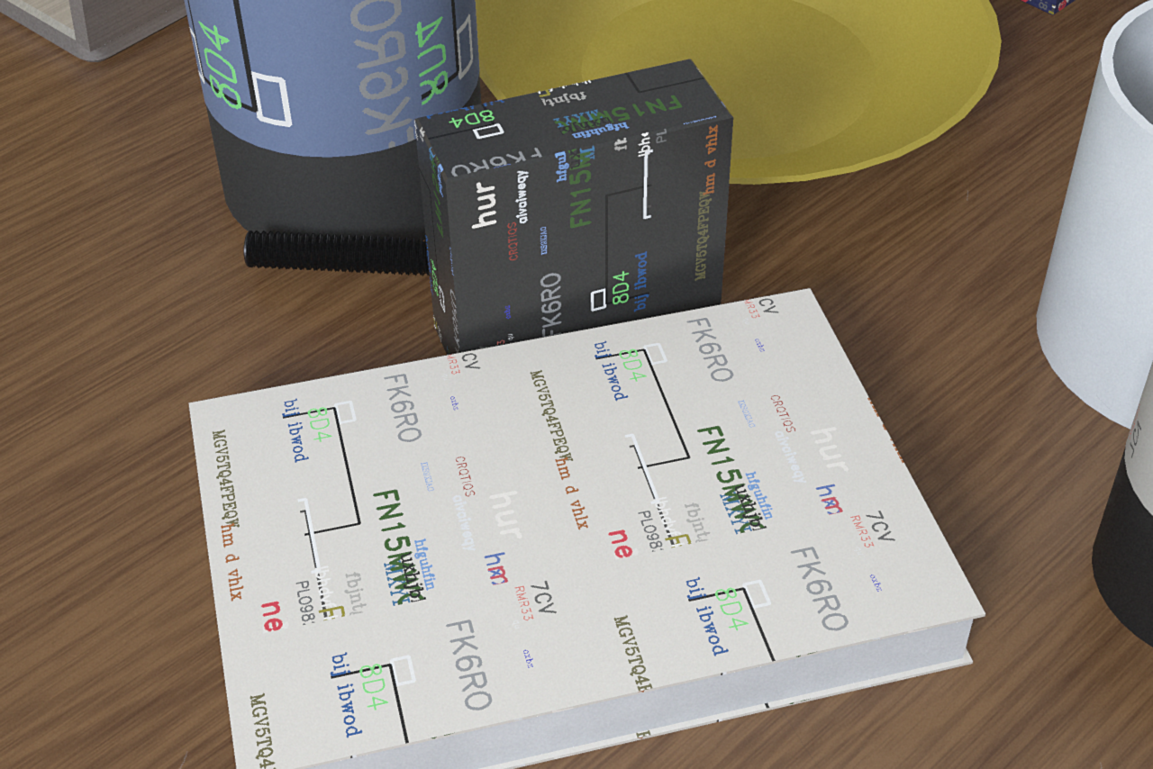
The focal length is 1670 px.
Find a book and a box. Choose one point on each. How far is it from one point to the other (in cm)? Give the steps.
Book: pixel (566, 545), depth ≈ 41.9 cm
Box: pixel (576, 206), depth ≈ 45.2 cm
Offset across the image ≈ 8.9 cm
Depth offset = 45.2 − 41.9 = 3.3 cm
Total distance = √(offset across the image² + depth offset²) = √(8.9² + 3.3²) = 9.5 cm
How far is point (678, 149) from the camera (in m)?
0.451
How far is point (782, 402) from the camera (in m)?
0.454
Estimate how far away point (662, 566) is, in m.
0.414
